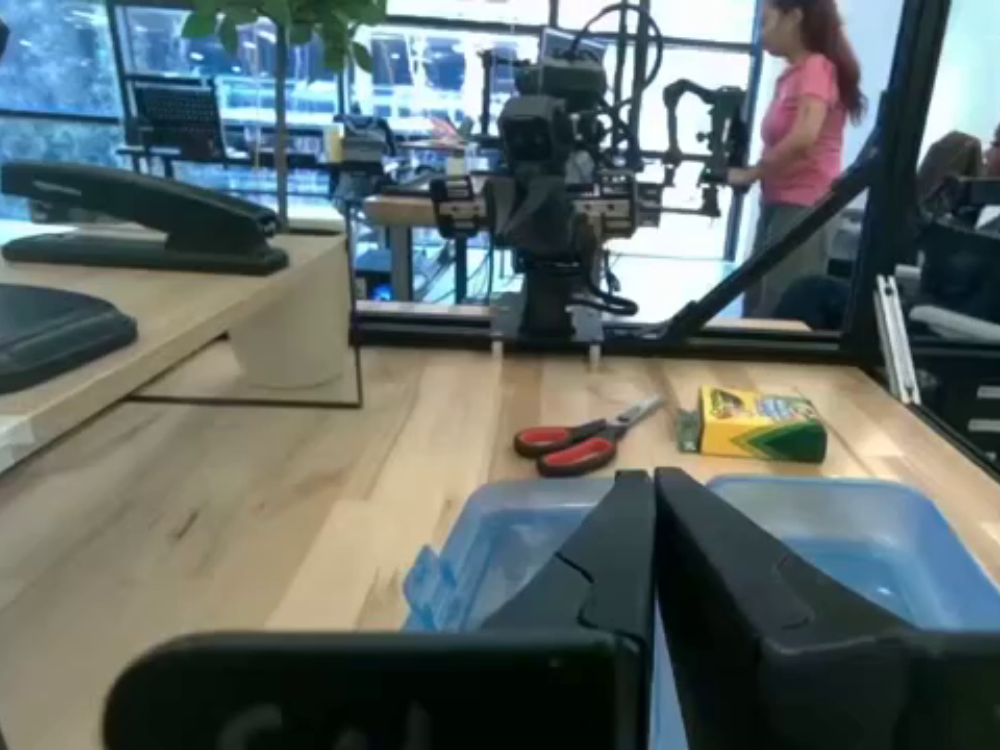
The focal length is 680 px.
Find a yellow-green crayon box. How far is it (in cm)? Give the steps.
Location: (744, 426)
Opposite edges: (680, 416), (825, 433)
Size in the image = √((825 − 680)² + (433 − 416)²) = 146 px
True size ≈ 11.9 cm
Depth = focal length × true size ÷ size in the image = 680 × 11.9 ÷ 146 = 55.4 cm
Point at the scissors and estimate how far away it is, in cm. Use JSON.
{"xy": [569, 451], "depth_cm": 52.0}
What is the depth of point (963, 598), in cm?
36.5
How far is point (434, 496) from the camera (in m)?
0.464
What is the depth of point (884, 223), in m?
0.717
